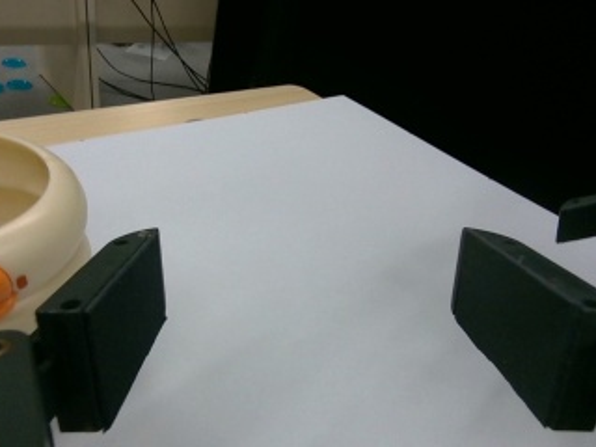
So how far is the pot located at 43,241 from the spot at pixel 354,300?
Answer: 8.2 in.
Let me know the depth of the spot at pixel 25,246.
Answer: 5.7 in.
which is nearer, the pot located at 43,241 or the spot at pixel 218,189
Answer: The pot located at 43,241.
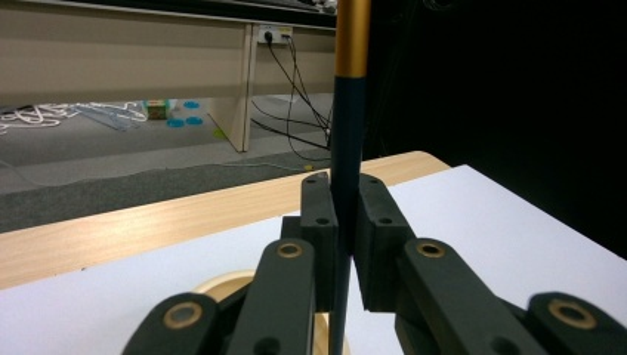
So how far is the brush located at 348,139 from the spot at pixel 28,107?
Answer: 95.6 in.
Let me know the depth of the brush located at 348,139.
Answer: 3.6 in.
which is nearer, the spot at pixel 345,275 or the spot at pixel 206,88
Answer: The spot at pixel 345,275.
